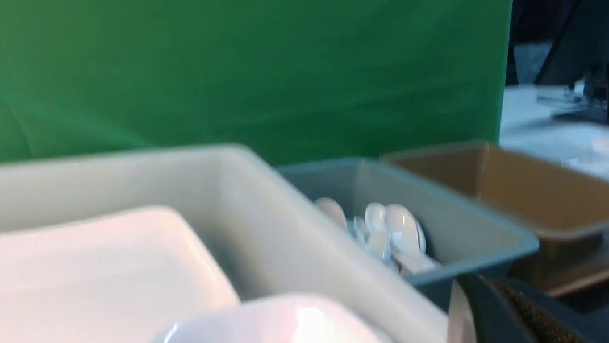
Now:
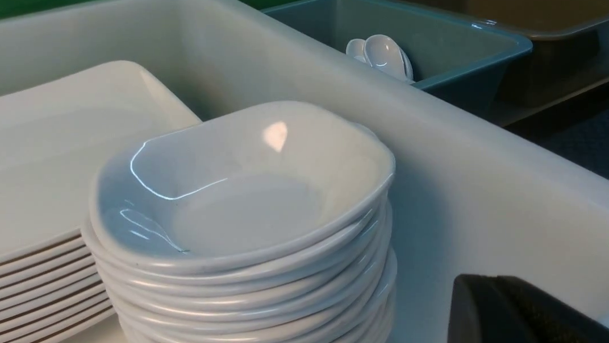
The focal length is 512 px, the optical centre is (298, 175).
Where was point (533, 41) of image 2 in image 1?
[540, 239]
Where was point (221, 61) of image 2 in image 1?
[252, 221]
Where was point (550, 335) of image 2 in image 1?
on the gripper
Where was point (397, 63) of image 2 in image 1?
[412, 236]
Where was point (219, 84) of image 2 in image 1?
[246, 239]
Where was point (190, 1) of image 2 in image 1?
[231, 162]
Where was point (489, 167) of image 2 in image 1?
out of view
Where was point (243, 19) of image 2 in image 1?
[279, 193]
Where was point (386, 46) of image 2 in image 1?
[402, 218]
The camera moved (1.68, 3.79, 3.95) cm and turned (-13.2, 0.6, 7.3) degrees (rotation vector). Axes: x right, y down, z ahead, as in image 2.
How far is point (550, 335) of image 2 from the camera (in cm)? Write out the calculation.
Same point in image 1: it moves with the camera, so can't triangulate
Estimated depth ≈ 8.9 cm
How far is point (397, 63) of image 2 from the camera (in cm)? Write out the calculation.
Same point in image 1: (412, 236)
Lens distortion: small
Corrected for the turn = (412, 236) rotated by (13.2, -0.6, -7.3) degrees = (406, 103)
Parallax in y = 103 − 63 = 40 px
Pixels from centre = 103 − 175 = -72 px
Depth = (focal length × move down − pixels from centre × move ahead) / parallax = (512 × 3.79 − (-72) × 3.95) / 40 = (1940.48 − (-284.4)) / 40 = 2224.88 / 40 = 55.6 cm
